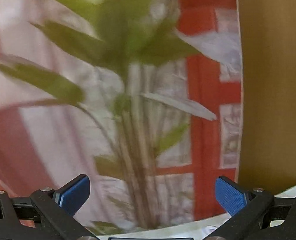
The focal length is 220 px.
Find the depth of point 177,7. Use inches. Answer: 12.4 in.
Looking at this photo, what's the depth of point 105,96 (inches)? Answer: 14.2 in.
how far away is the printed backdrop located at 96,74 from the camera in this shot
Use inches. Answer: 13.5 in.
